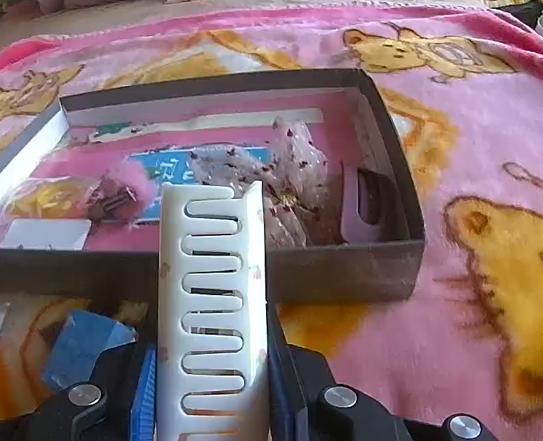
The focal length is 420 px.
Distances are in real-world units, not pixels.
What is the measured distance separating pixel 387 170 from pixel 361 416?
212 mm

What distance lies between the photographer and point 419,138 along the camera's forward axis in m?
0.317

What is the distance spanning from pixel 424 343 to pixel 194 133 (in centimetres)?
25.7

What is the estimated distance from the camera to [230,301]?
0.099 meters

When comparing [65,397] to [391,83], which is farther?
[391,83]

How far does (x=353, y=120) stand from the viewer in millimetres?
351

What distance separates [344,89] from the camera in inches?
14.20

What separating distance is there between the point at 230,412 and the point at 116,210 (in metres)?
0.203

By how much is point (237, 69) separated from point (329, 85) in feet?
0.517

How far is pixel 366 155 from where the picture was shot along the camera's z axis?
12.14 inches

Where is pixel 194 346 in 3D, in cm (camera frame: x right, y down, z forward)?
(-1.7, 2.9, 9.3)

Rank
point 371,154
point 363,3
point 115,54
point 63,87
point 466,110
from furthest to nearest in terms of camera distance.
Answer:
1. point 363,3
2. point 115,54
3. point 63,87
4. point 466,110
5. point 371,154

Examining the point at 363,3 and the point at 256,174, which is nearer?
the point at 256,174

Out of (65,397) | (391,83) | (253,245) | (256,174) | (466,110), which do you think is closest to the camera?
(65,397)

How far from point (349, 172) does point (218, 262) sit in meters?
0.156

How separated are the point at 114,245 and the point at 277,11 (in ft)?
1.888

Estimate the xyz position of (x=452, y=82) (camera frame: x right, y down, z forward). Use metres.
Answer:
(0.198, -0.144, 0.402)

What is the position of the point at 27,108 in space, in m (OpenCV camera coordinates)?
(-0.317, -0.149, 0.470)

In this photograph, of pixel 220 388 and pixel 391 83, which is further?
pixel 391 83

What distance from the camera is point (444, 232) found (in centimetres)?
23.4

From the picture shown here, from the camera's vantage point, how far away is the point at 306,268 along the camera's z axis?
7.48 inches

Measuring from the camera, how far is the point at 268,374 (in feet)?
0.310

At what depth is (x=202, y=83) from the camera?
370 mm
